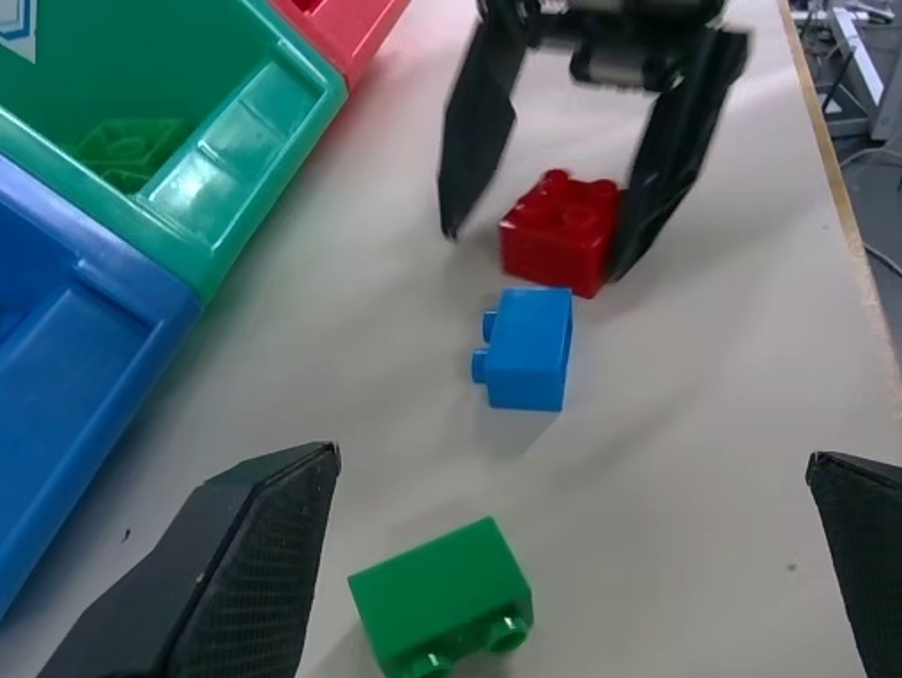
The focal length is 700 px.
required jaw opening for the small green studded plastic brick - 3.1 cm
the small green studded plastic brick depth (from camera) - 13.4 cm
